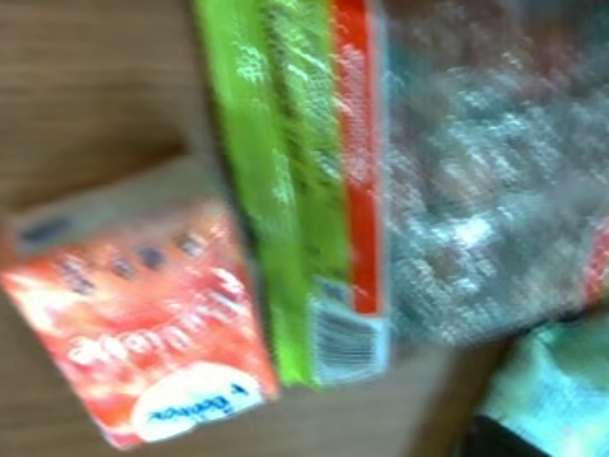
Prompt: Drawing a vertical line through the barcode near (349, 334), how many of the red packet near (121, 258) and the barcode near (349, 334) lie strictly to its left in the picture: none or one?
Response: one

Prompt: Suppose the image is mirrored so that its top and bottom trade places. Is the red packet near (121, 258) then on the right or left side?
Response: left

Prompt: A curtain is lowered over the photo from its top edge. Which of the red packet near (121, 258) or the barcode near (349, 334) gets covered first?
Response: the red packet

